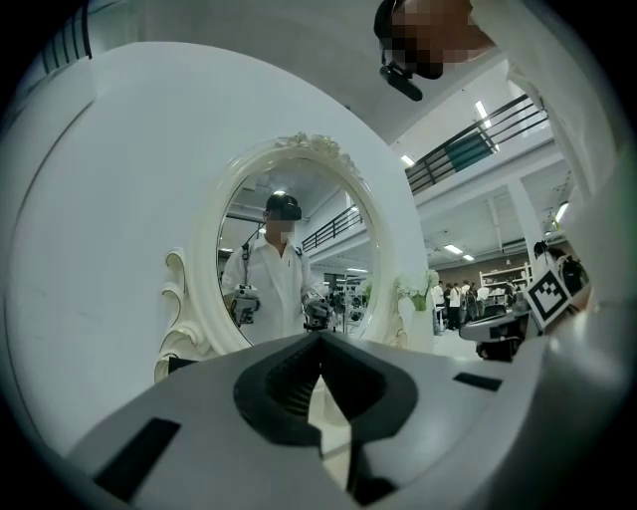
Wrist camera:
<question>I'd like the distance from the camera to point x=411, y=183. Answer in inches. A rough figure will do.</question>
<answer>117 in</answer>
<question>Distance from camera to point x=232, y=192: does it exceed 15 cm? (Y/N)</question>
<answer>Y</answer>
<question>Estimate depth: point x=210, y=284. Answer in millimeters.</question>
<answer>233 mm</answer>
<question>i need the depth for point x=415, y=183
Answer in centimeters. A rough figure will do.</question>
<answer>288 cm</answer>
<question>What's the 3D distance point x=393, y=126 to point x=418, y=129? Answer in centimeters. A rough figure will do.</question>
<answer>83 cm</answer>
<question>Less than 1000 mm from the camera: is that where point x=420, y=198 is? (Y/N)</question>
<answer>N</answer>
